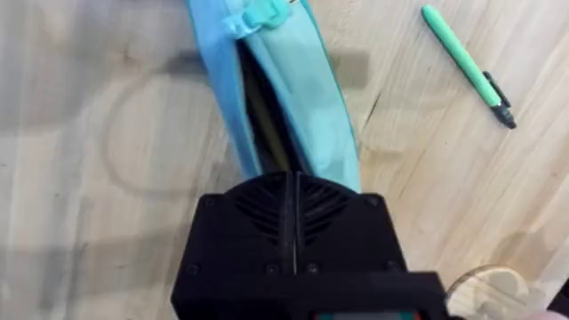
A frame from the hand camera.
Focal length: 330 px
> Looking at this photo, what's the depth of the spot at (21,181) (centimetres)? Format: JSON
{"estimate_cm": 28.3}
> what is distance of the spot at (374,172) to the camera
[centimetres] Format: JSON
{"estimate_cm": 31.5}
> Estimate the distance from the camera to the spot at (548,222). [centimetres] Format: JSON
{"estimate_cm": 35.8}
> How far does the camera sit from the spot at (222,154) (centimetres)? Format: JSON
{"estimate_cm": 29.3}
